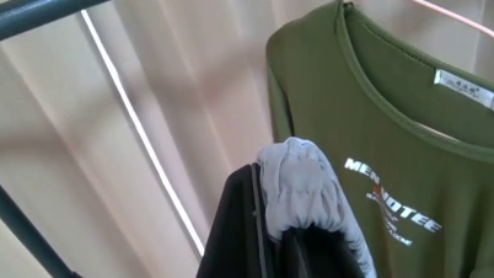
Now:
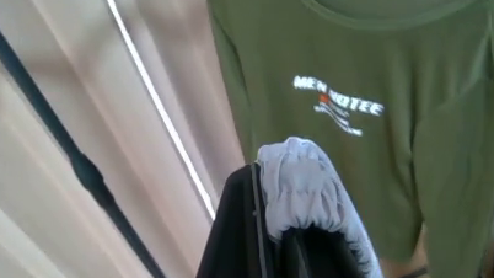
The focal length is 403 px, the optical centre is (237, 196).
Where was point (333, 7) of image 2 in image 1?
[406, 103]
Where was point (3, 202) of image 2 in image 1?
out of view
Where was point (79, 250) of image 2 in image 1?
out of view
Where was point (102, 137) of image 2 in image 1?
[97, 215]
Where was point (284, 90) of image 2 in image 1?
hidden
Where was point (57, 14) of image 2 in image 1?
[45, 83]
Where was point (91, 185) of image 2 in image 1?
out of view
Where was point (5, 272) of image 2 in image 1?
out of view
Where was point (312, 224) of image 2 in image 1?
on the gripper
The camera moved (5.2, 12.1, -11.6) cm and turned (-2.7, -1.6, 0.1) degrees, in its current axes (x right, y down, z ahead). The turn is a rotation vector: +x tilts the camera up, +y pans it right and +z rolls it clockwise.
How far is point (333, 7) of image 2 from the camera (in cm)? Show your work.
In image 1: (406, 103)
Lens distortion: small
Corrected for the turn = (406, 103) rotated by (2.7, 1.6, -0.1) degrees = (421, 81)
Parallax in x = 421 − 333 = 88 px
Pixels from centre = 421 − 237 = 184 px
Depth = (focal length × move right − pixels from centre × move ahead) ÷ parallax = (403 × 5.2 − 184 × (-11.6)) ÷ 88 = (2095.6 − (-2134.4)) ÷ 88 = 4230 ÷ 88 = 48.1 cm
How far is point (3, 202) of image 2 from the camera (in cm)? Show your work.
In image 1: out of view, so can't triangulate
Depth ≈ 78.8 cm
